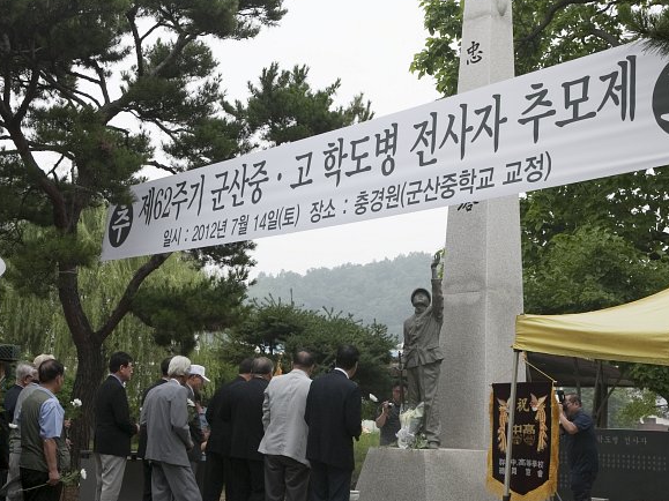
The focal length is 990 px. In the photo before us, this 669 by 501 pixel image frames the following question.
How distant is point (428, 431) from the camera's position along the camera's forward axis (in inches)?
422

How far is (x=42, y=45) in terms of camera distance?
11.6m

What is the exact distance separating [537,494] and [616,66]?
11.1 feet

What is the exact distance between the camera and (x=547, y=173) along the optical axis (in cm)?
794

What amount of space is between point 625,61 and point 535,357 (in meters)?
12.0

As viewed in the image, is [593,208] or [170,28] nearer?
[170,28]

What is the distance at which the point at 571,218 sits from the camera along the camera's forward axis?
21.4 metres

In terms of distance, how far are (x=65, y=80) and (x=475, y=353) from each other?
20.8ft

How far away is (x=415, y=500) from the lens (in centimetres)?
1005

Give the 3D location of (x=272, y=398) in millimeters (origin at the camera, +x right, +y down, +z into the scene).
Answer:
(-519, 1236, 8225)

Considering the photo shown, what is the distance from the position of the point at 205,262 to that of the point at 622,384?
11.7m

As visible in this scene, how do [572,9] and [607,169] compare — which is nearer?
[607,169]

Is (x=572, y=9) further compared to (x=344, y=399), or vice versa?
(x=572, y=9)

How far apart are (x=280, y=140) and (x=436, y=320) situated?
12.2 ft

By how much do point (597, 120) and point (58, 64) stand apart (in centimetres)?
717

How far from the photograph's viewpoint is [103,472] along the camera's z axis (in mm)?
9191

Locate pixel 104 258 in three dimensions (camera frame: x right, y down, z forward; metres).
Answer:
(-2.83, 0.09, 12.12)

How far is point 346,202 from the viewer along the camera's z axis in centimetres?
943

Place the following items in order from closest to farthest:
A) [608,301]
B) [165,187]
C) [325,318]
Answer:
[165,187]
[608,301]
[325,318]

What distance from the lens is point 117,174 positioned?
11.5 m

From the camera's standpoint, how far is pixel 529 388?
809cm

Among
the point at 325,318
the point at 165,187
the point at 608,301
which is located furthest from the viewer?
the point at 325,318

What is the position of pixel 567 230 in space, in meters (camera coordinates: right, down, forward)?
(5.23, -0.45, 22.56)
